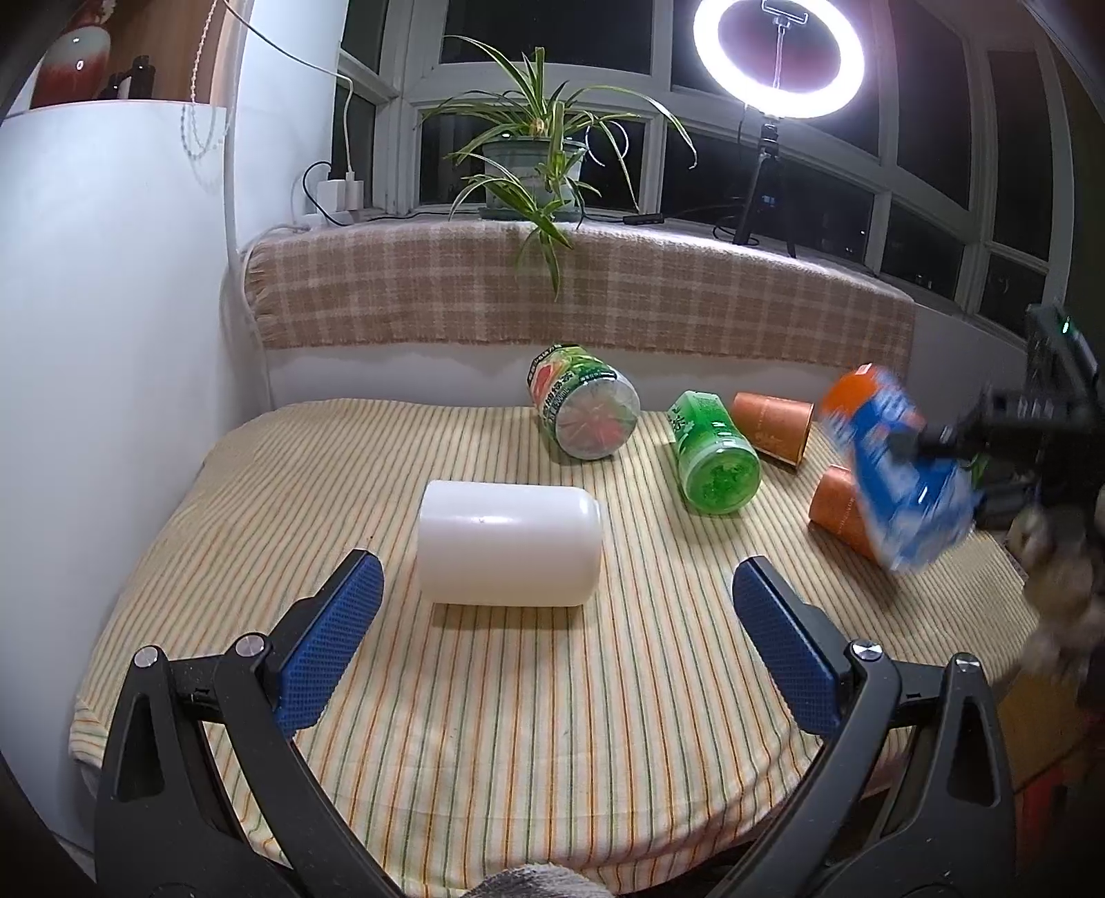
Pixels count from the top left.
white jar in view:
yes
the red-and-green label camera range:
0.357 m
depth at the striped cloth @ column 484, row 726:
0.175 m
